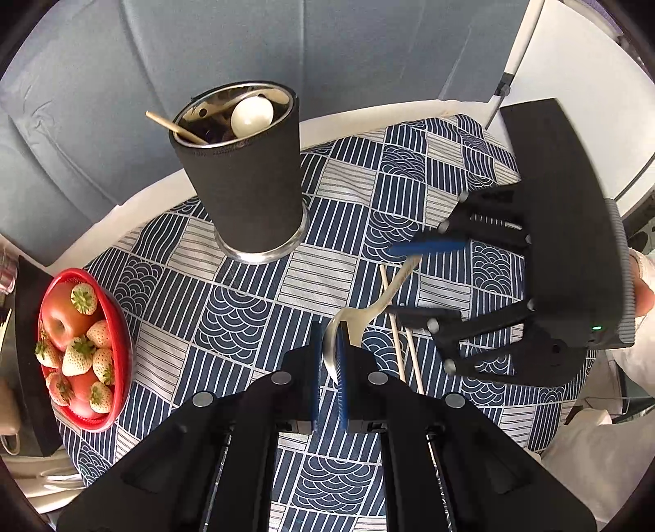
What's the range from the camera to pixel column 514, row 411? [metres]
0.213 m.
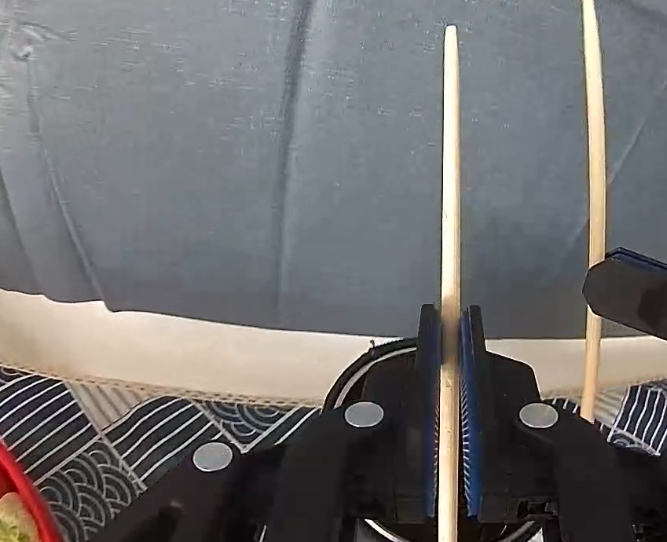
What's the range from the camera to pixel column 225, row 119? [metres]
0.239 m.
